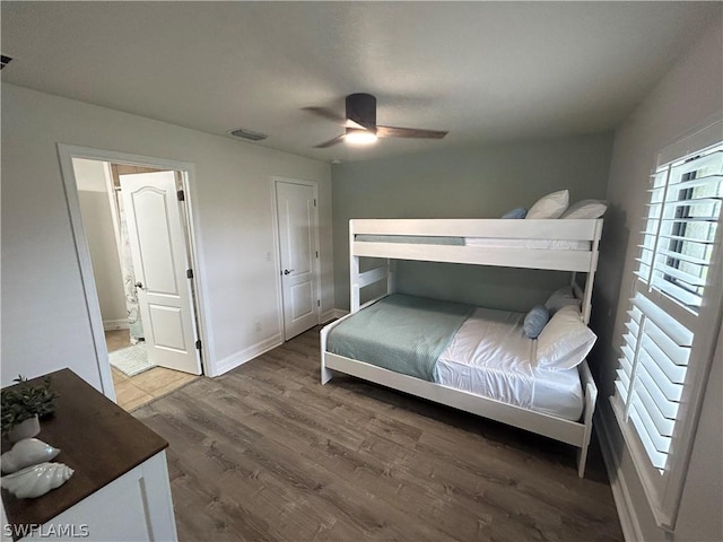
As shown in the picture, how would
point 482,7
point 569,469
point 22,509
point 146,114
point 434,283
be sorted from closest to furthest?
1. point 22,509
2. point 482,7
3. point 569,469
4. point 146,114
5. point 434,283

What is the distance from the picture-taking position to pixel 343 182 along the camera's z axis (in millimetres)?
4340

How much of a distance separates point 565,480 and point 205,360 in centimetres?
314

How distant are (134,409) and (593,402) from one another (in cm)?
346

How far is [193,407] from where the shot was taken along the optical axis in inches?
101

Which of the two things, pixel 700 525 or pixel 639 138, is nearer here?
pixel 700 525

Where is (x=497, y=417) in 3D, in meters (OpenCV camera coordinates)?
(0.96, 1.03, 2.08)

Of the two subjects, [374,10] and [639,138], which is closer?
[374,10]

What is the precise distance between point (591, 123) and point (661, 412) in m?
2.36

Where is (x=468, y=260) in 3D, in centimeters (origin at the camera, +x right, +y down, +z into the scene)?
(90, -9, 247)

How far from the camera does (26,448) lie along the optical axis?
3.01ft

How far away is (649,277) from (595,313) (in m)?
1.43

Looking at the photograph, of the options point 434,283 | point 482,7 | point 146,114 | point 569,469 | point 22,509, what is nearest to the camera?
point 22,509

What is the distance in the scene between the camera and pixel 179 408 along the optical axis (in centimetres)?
256

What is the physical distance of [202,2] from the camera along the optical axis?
1.08 meters

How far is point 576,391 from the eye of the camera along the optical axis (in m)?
1.85

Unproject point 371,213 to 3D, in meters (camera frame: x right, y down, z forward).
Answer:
(0.14, -0.81, 4.20)

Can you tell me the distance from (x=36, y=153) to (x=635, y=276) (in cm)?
381

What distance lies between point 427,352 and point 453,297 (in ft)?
5.21

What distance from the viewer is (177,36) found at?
4.25ft

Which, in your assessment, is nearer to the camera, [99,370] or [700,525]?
[700,525]

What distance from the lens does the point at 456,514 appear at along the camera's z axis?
5.39ft

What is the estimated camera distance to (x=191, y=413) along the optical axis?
2.48m
